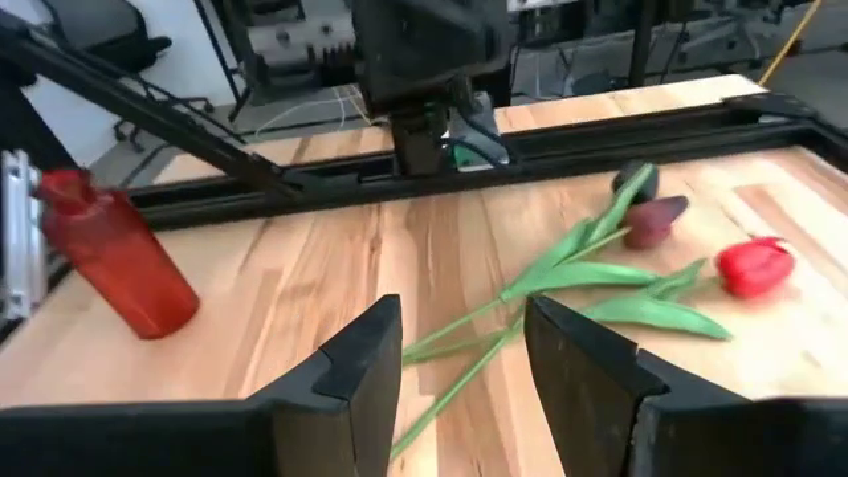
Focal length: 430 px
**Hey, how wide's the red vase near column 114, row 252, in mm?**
54 mm

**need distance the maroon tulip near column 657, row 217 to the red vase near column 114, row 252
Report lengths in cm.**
38.7 cm

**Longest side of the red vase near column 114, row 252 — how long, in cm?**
13.9 cm

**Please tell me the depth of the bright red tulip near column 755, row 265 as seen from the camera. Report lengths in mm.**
275 mm

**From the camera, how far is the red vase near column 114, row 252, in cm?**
29.1 cm

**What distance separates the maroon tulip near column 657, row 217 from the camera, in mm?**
318 mm

